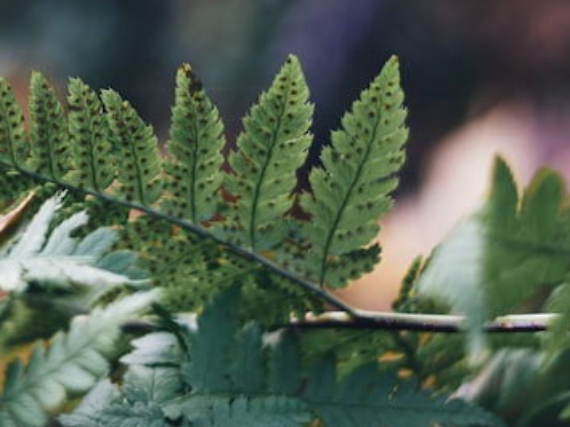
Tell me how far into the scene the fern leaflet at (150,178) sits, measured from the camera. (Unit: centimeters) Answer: It's about 29.0 centimeters away.
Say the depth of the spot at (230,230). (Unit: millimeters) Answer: I'd say 294 millimeters.
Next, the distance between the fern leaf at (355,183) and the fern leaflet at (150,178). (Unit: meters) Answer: About 0.044 meters apart.
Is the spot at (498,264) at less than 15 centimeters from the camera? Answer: nope
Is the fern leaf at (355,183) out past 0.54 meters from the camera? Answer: nope
